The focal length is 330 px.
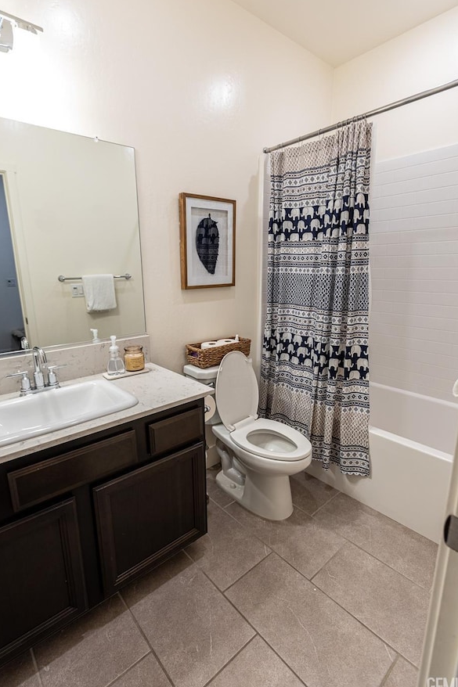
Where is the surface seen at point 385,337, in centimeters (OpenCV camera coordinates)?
(115, -5, 244)

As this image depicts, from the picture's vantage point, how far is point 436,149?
6.79 ft

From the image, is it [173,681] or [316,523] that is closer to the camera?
[173,681]

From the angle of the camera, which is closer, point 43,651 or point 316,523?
point 43,651

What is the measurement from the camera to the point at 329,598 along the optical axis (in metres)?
1.45

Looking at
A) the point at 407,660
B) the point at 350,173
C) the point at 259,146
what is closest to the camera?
the point at 407,660

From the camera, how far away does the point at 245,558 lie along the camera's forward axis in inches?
64.6

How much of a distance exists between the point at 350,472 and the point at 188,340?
125 cm

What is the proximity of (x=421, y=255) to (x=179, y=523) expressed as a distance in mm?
2167

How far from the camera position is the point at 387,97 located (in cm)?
222

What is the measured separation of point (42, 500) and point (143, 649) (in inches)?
28.1

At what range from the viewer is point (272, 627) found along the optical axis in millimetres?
1330

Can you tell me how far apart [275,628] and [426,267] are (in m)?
2.15

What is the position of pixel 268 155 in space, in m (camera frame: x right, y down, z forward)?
(0.26, -1.24, 2.14)

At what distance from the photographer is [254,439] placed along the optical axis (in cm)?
206

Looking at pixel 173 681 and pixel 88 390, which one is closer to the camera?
pixel 173 681

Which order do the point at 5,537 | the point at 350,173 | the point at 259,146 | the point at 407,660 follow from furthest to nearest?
1. the point at 259,146
2. the point at 350,173
3. the point at 407,660
4. the point at 5,537

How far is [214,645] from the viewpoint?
4.15ft

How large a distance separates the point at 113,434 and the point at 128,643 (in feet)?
2.64

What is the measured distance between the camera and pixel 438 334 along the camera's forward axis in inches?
86.6

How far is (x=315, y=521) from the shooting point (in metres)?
1.88

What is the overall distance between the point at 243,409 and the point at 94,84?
1.87 m

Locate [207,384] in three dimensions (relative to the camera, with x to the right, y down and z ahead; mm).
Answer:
(-136, 250, 2019)
